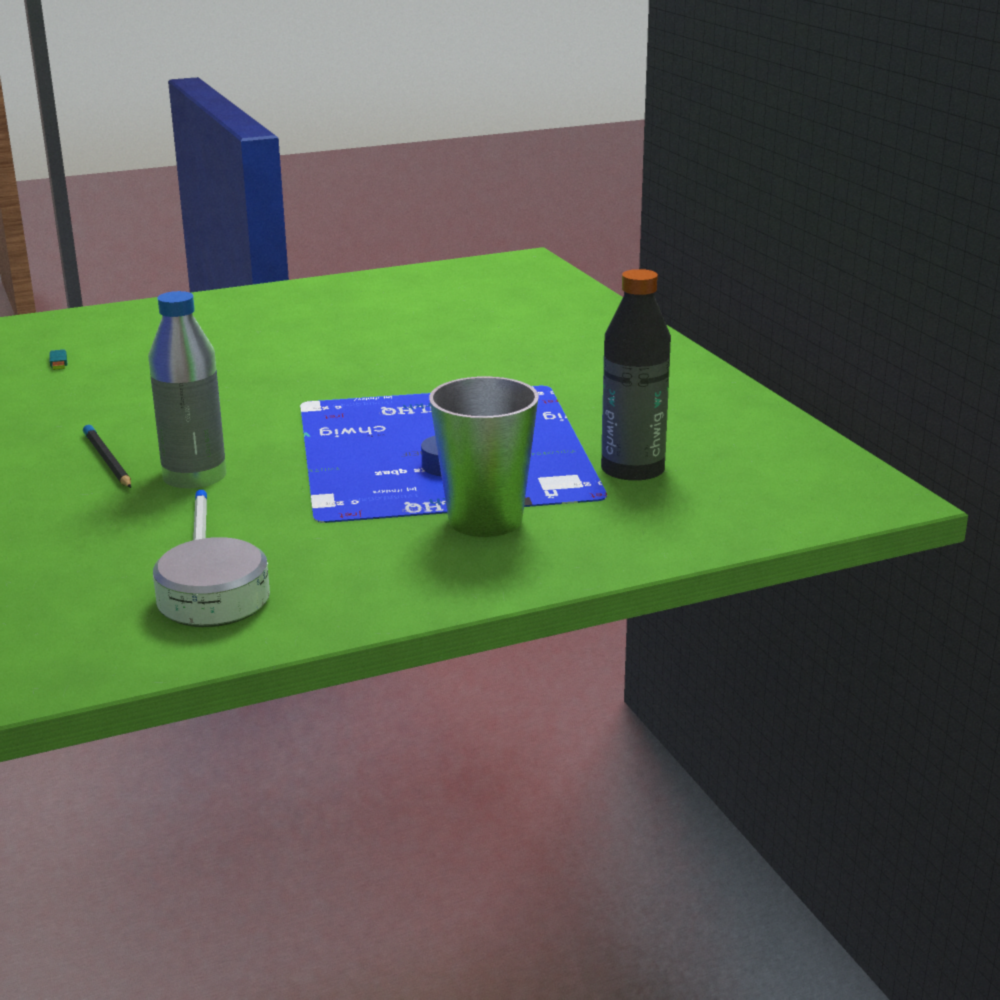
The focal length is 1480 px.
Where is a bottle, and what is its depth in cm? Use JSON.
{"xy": [635, 383], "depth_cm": 127.7}
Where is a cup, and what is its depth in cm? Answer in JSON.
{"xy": [484, 451], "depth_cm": 117.3}
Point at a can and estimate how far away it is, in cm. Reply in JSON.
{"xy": [211, 582], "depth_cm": 108.4}
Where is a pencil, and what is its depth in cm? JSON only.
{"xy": [200, 515], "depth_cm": 124.1}
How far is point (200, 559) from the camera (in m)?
1.12
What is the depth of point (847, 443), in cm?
138.8
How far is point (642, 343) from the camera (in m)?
1.26
